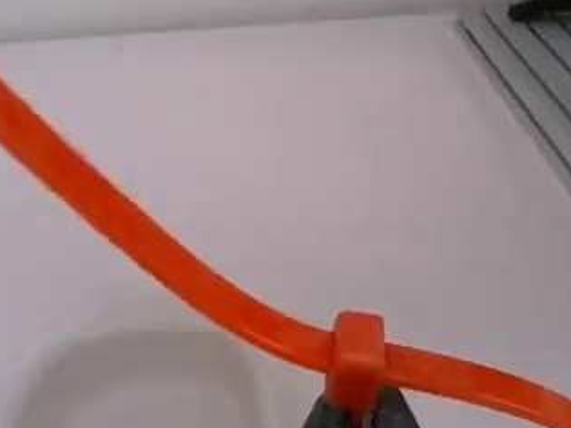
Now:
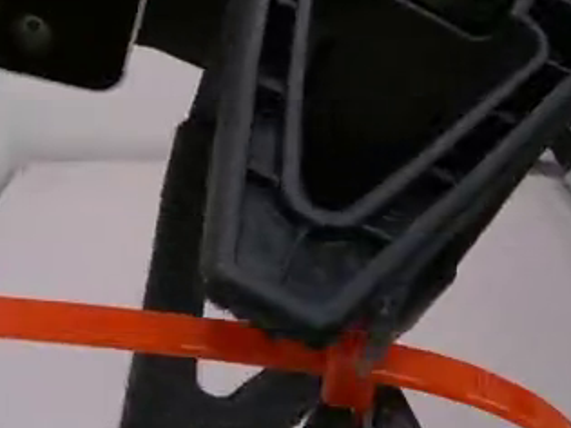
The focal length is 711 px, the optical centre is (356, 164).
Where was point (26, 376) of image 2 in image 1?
out of view
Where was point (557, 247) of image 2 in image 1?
[465, 106]
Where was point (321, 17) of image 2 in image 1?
out of view
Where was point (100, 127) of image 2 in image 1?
out of view
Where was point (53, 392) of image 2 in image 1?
out of view
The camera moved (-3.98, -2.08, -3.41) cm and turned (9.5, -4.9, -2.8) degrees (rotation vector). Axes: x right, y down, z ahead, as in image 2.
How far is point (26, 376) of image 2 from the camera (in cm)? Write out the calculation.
Same point in image 1: out of view, so can't triangulate
Depth by eye ≈ 56.7 cm
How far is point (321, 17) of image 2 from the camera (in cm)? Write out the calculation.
Same point in image 1: out of view, so can't triangulate
Depth by eye ≈ 12.1 cm
